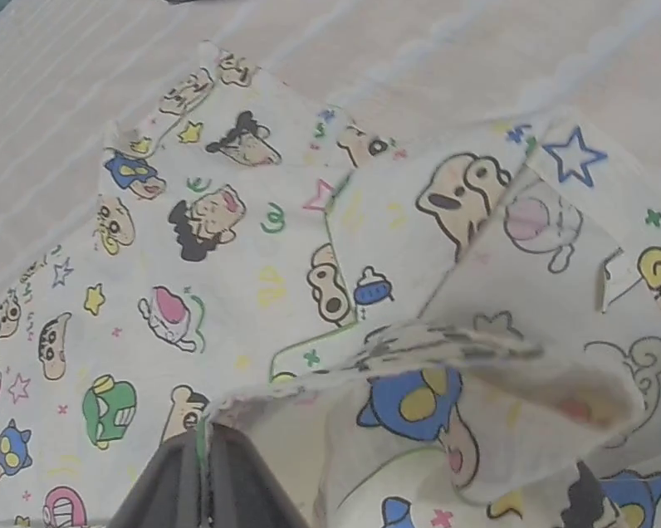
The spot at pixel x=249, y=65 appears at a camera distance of 30.0 centimeters.
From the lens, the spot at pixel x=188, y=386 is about 23.4 centimeters away.
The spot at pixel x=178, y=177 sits 27.7 centimeters from the camera.
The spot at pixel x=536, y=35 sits 23.2 centimeters from the camera.
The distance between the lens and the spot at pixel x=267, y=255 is 24.1 centimeters.
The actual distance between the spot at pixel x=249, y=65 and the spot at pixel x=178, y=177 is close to 10.5 centimeters.
